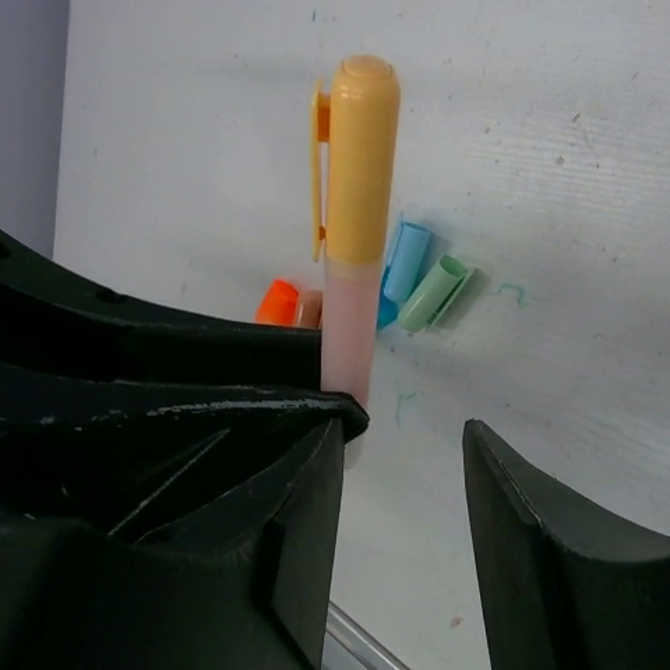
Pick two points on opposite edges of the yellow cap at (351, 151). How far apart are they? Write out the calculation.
True size ≈ 4.4 cm
Edge pixels: (341, 261), (360, 56)
Size in pixels = sqrt((360 - 341)^2 + (261 - 56)^2) = 206 px
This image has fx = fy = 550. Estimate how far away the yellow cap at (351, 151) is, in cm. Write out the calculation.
Distance = focal length * true size / size in pixels = 550 * 4.4 / 206 = 11.7 cm
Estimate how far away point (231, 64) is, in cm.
38.1
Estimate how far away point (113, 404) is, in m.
0.135
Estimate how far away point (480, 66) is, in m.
0.264
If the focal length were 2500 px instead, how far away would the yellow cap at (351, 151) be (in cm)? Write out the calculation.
Distance = focal length * true size / size in pixels = 2500 * 4.4 / 206 = 53.4 cm
